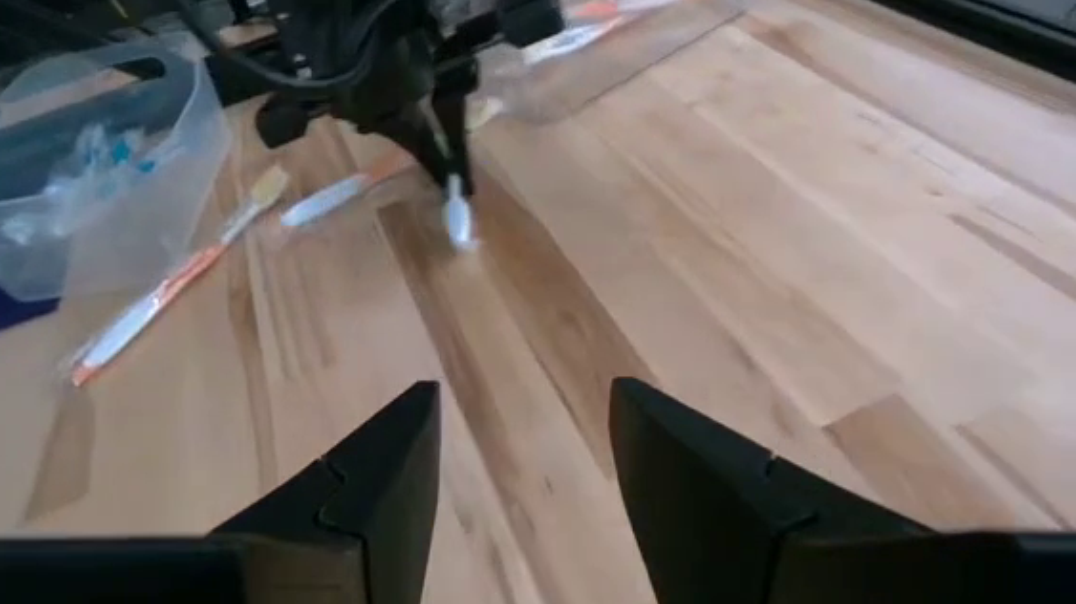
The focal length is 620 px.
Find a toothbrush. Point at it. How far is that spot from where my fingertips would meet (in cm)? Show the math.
Where the fingertips would meet: at (538, 399), depth ≈ 10.9 cm
Toothbrush: at (109, 343), depth ≈ 35.8 cm
Forward = object depth - fingertip depth = 35.8 - 10.9 = 24.9 cm
Right of the fingertips ≈ -22.5 cm
Down from the fingertips ≈ 1.0 cm
Distance = √(forward² + right² + down²) = √(24.9² + (-22.5)² + 1.0²) = 33.6 cm
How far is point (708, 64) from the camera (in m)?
0.45
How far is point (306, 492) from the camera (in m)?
0.07
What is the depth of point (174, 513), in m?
0.28
